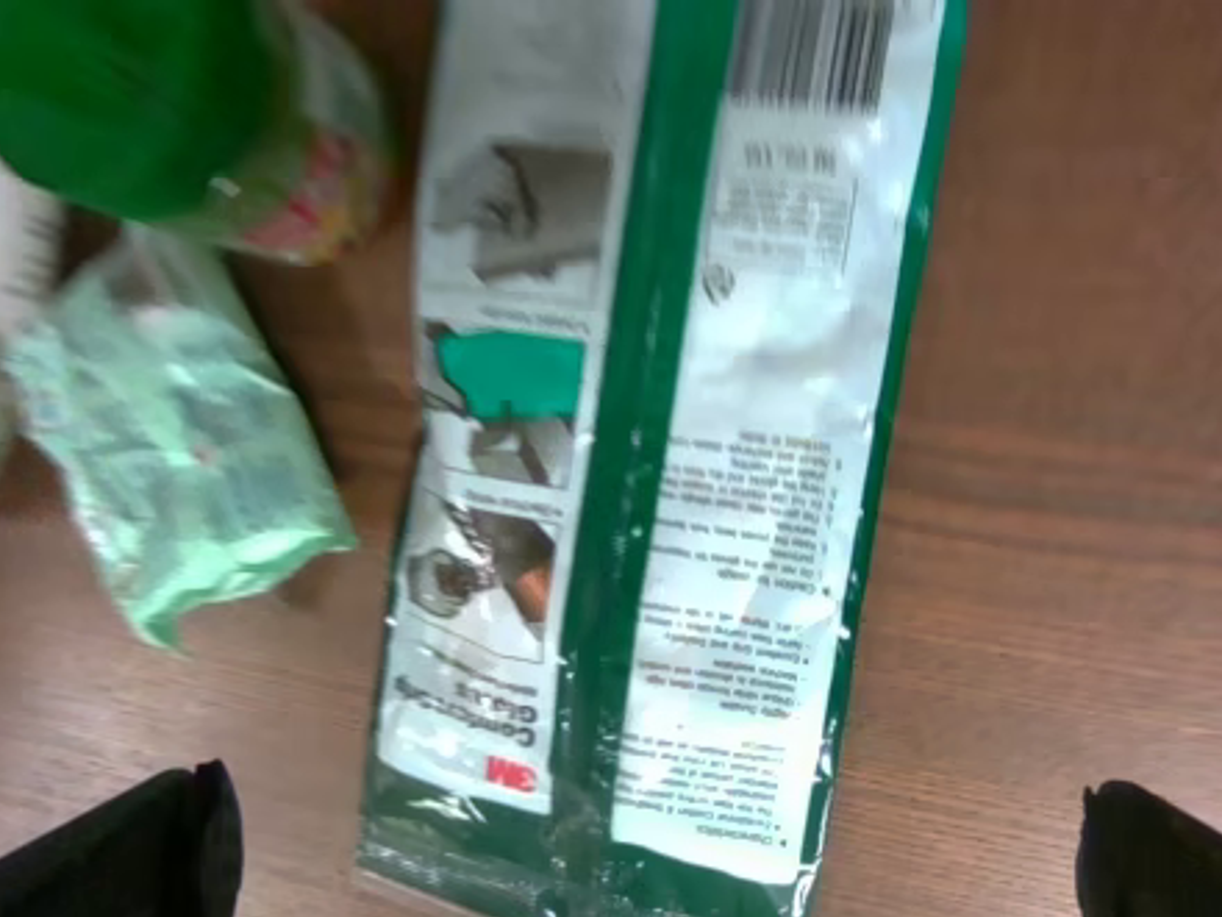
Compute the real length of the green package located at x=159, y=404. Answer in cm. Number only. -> 10.4
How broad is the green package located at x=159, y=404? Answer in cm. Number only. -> 6.8
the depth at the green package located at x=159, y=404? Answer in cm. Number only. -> 26.0
